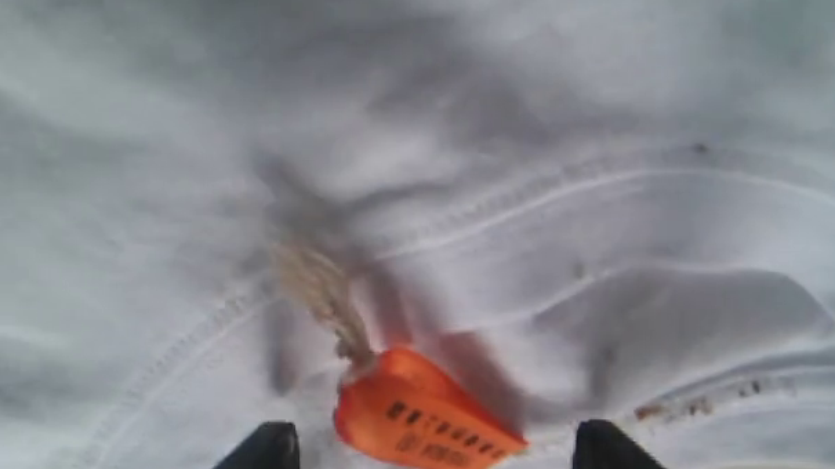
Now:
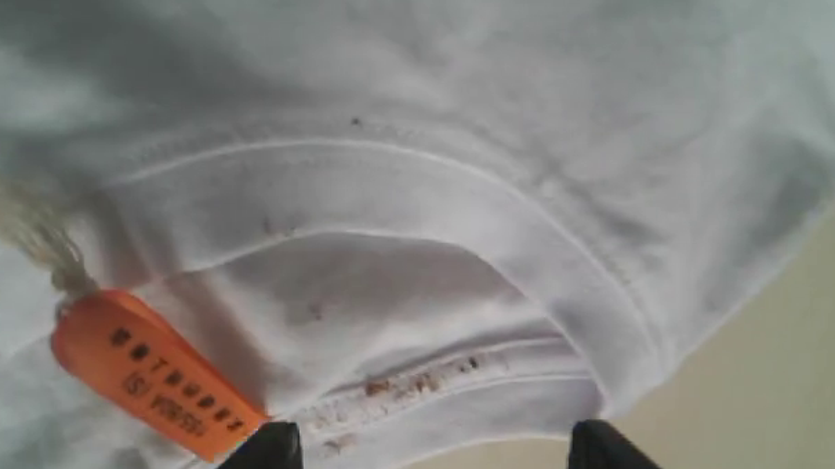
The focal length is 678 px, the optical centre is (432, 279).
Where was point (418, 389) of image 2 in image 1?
[691, 413]
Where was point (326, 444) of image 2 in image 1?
hidden
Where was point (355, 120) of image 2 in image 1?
[700, 147]
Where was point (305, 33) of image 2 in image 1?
[667, 53]
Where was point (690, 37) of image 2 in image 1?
out of view
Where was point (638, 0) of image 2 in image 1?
out of view
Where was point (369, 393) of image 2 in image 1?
[639, 417]
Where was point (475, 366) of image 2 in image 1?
[757, 390]
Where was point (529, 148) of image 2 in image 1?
out of view
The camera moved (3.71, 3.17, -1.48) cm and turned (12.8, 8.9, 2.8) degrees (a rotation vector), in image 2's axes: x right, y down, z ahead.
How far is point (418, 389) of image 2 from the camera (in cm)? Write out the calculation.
In image 1: (691, 413)
Lens distortion: small
Corrected for the turn = (691, 413) rotated by (-12.8, -8.9, -2.8) degrees = (599, 559)
Disparity in x = 599 − 418 = 181 px
Pixels from centre = 599 − 432 = 167 px
Depth = (focal length × move right − pixels from centre × move ahead) / disparity = (678 × 3.71 − 167 × (-1.48)) / 181 = (2515.38 − (-247.16)) / 181 = 2762.54 / 181 = 15.3 cm
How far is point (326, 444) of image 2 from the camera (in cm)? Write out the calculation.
In image 1: hidden, so can't triangulate
Depth ≈ 14.8 cm
